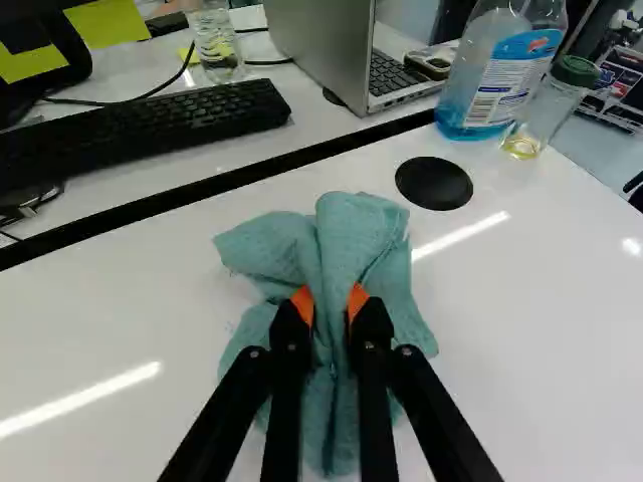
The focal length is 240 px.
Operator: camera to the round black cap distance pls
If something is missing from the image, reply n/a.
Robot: 11.2 in
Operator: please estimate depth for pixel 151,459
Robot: 6.1 in
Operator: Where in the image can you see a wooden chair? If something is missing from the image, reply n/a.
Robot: n/a
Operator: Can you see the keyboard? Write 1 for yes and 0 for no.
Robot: 1
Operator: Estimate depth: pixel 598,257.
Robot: 9.3 in
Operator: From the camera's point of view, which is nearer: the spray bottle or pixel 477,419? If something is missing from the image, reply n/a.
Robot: Pixel 477,419
